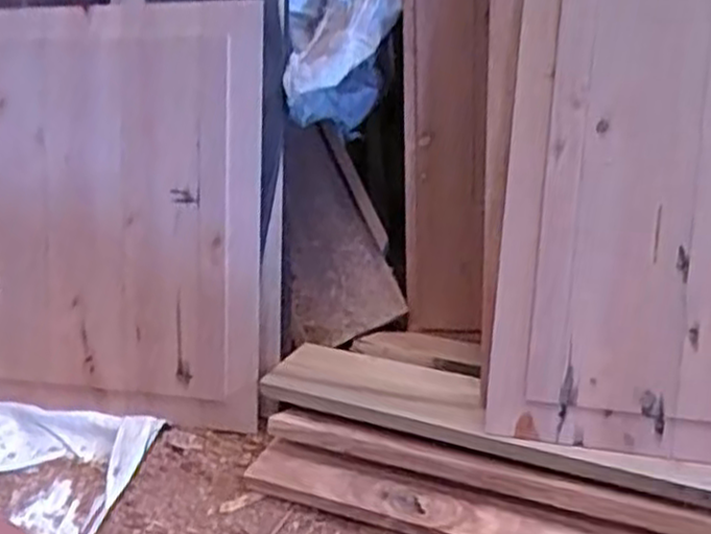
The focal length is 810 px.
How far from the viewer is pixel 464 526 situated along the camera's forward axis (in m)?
0.85

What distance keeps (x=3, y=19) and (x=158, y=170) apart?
331 mm

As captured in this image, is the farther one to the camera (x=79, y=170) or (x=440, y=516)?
(x=79, y=170)

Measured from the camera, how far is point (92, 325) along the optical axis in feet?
3.58

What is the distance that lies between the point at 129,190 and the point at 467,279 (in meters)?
0.50

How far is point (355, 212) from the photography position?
1.23 metres

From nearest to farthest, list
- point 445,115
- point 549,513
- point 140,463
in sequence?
point 549,513 < point 140,463 < point 445,115

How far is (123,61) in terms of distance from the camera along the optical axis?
1.06m

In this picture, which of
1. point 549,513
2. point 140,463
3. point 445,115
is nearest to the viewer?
point 549,513

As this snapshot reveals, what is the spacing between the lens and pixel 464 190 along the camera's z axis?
111.7 centimetres

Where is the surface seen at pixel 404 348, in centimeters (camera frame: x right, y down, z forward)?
(6.8, 11.3, 111.6)

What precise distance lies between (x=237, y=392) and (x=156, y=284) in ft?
0.58

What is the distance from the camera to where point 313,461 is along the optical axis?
3.156 feet

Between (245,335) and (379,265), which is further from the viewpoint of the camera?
(379,265)

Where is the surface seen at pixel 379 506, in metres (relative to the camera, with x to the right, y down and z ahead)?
(0.027, 0.268, 0.894)

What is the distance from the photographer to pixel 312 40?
1.12 m

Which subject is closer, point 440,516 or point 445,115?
point 440,516

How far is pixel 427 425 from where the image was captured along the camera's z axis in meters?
0.91

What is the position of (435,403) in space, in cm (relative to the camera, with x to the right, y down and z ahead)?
(9.4, 16.0, 94.1)

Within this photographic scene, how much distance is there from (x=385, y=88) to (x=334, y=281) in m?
0.31

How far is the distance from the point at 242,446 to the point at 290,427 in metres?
0.08

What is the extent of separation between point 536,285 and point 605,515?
0.28 metres

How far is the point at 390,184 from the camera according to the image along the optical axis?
1.29 metres
